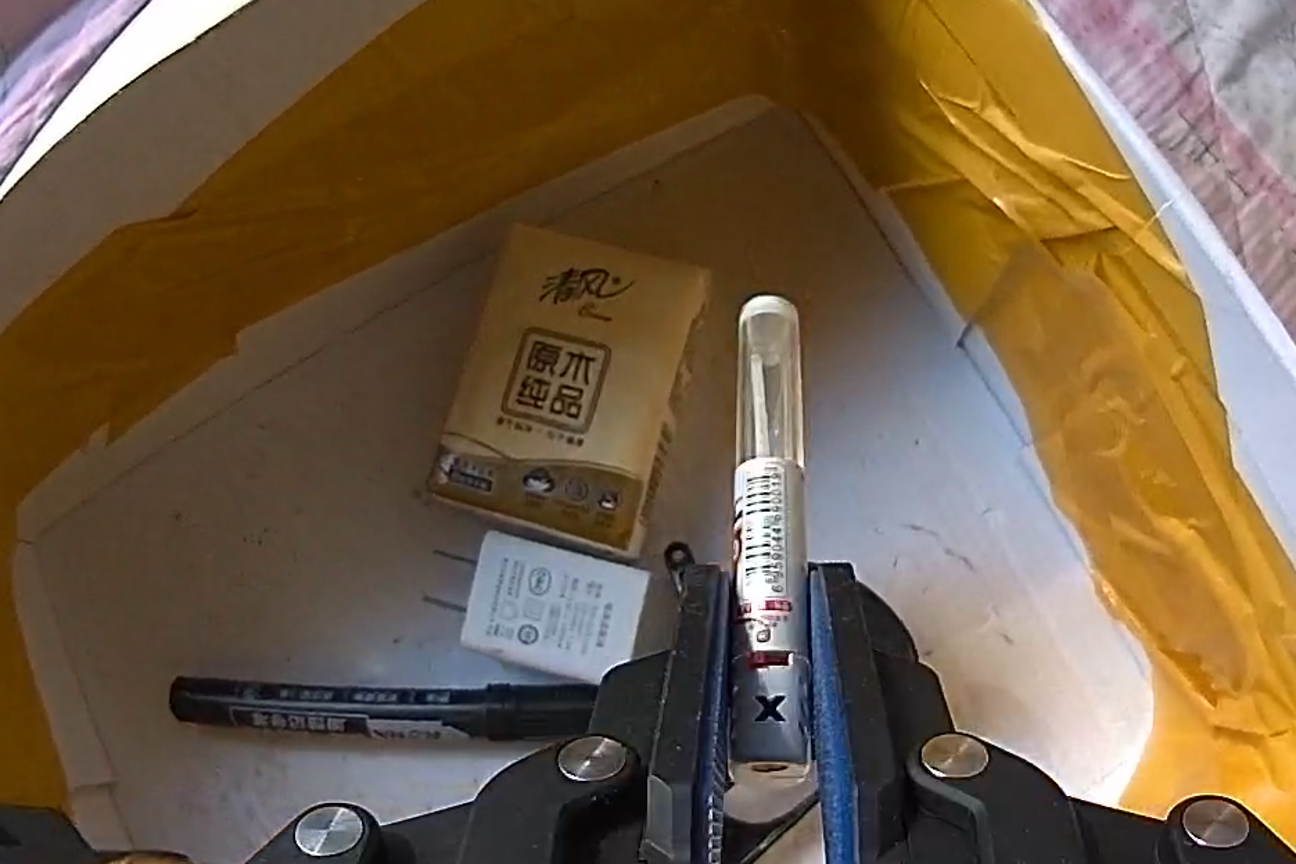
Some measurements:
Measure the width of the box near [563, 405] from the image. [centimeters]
Maybe 5.4 centimeters.
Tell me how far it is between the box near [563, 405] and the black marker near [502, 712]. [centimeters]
I get 7.9 centimeters.
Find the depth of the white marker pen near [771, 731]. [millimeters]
I'd say 105 millimeters.
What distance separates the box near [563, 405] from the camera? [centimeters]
Around 20.2 centimeters.
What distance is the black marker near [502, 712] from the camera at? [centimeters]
Depth: 19.6 centimeters.
